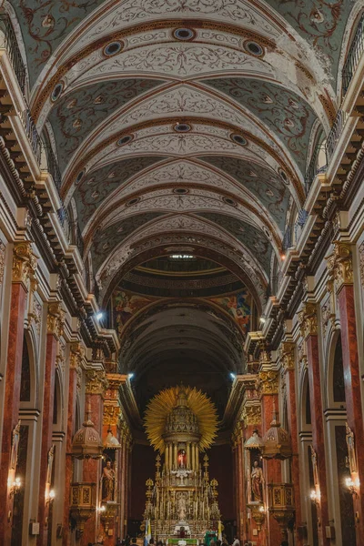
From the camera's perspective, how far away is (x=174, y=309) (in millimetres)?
32125

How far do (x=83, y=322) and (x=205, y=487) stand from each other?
1720cm

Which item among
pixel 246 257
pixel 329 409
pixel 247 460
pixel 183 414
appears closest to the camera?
pixel 329 409

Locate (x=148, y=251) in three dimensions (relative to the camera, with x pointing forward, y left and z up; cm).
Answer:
(2362, 110, 71)

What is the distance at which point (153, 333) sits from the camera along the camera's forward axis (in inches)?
1359

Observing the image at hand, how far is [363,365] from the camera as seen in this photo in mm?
11086

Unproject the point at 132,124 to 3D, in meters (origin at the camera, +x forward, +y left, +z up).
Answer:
(16.22, 1.13, 3.38)

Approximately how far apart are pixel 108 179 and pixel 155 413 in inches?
849

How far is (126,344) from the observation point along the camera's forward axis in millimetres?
30953

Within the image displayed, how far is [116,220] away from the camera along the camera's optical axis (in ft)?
67.7

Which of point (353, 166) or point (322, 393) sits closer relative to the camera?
point (353, 166)

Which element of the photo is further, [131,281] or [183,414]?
[183,414]

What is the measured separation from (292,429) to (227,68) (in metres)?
8.78

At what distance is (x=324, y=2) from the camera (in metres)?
11.4

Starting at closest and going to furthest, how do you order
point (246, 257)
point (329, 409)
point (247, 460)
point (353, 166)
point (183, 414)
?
point (353, 166)
point (329, 409)
point (246, 257)
point (247, 460)
point (183, 414)

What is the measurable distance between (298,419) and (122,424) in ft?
46.7

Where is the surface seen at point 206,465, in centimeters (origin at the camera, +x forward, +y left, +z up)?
(3453, -117, -931)

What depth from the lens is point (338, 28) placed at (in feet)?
38.2

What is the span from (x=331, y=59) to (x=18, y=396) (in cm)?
770

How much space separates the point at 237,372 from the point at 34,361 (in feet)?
65.3

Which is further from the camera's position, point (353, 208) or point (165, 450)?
point (165, 450)

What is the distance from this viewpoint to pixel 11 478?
11.1 meters

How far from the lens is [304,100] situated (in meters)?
13.8
